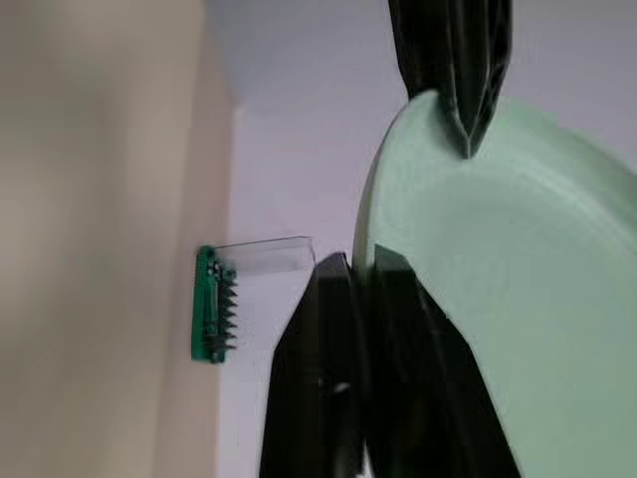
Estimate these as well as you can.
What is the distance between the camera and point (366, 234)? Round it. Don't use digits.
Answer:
Nine centimetres.
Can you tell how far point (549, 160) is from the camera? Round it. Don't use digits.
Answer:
Eighteen centimetres.
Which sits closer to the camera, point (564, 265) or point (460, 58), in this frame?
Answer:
Point (460, 58).
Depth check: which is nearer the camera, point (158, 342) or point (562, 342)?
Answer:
Point (562, 342).
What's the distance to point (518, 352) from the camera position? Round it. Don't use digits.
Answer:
Thirteen centimetres.
